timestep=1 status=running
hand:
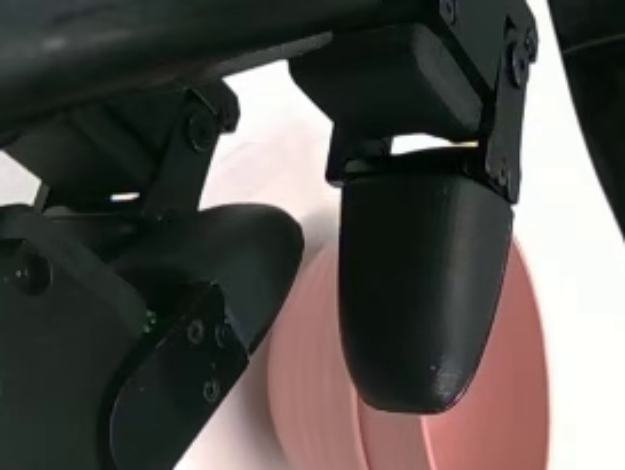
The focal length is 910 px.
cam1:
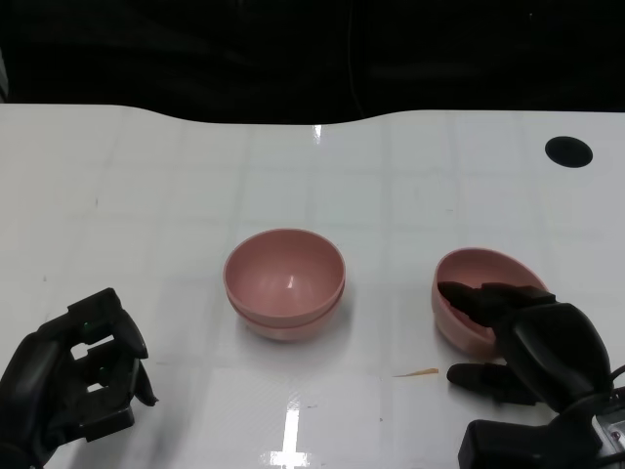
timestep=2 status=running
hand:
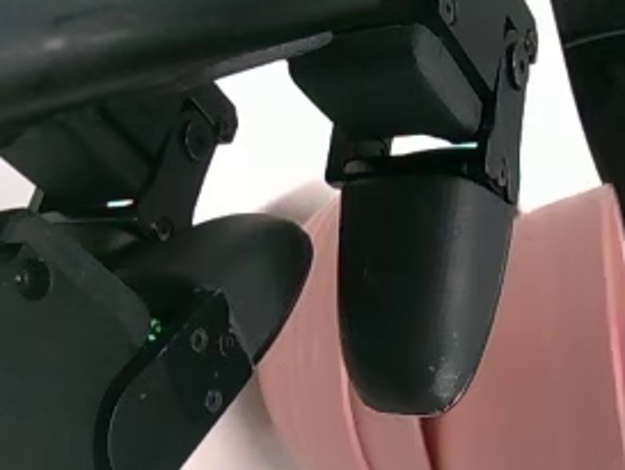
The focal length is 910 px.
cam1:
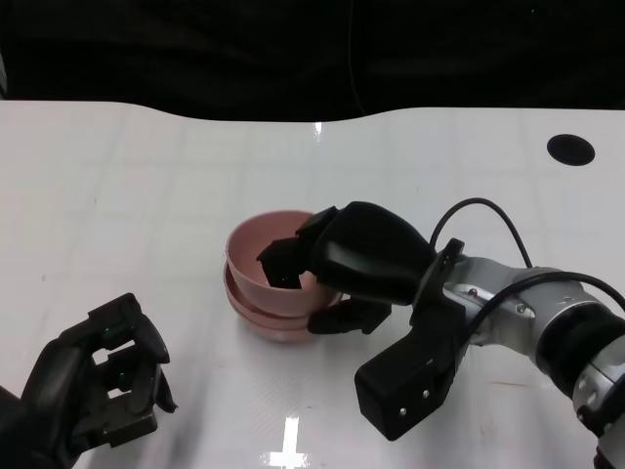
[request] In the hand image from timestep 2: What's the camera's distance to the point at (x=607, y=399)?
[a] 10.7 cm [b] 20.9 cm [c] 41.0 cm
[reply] [b]
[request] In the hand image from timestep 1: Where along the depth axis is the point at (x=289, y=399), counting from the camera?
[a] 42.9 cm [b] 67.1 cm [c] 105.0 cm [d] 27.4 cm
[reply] [d]
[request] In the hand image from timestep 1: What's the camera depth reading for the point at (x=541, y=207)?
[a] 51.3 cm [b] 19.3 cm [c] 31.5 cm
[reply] [a]
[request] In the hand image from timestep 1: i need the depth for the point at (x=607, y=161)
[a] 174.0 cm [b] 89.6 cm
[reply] [b]
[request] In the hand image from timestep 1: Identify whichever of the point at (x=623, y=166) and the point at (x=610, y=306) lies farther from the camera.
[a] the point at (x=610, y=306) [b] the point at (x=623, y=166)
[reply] [b]
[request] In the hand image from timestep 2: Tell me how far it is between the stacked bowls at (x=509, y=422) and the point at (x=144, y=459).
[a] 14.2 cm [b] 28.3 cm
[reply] [a]
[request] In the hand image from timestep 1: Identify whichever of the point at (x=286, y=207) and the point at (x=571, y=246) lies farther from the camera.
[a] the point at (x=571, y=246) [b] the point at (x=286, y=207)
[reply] [a]
